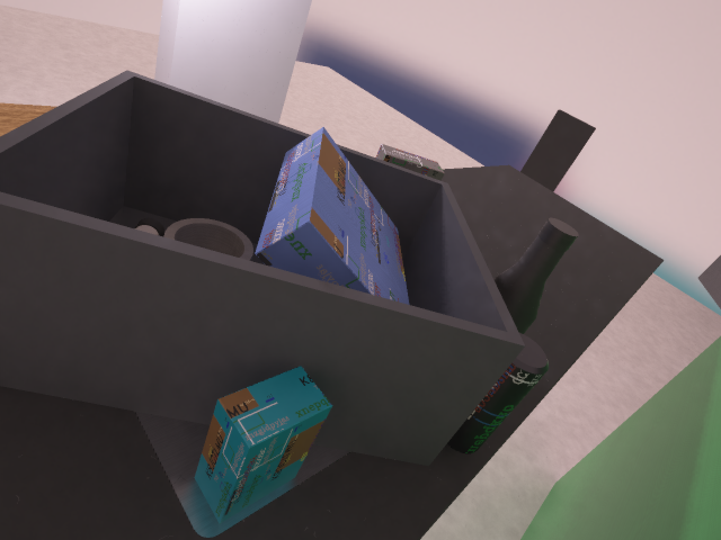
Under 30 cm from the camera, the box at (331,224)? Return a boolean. false
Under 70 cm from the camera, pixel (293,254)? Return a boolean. true
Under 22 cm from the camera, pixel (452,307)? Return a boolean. false
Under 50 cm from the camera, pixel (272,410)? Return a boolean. true
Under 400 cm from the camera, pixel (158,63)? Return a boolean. true
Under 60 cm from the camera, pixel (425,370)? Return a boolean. true
